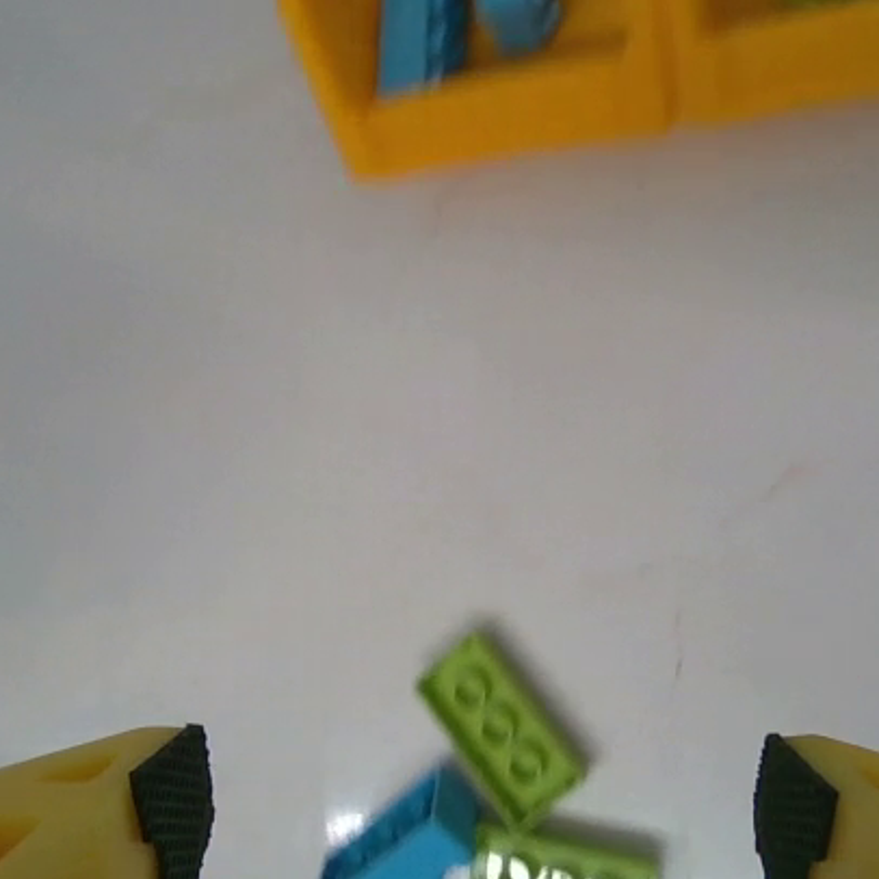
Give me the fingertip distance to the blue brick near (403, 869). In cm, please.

22.1

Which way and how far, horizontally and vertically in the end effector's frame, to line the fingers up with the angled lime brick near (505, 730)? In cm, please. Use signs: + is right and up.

0.9, -14.8

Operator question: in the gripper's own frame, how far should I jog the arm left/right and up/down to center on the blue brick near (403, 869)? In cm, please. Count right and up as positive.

-2.6, -17.9

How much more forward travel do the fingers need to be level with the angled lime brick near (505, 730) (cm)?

16.0

